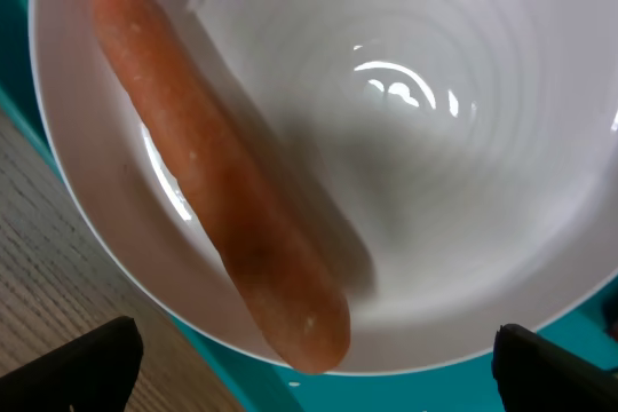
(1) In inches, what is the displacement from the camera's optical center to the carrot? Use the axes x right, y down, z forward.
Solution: [-0.5, 0.7, 4.4]
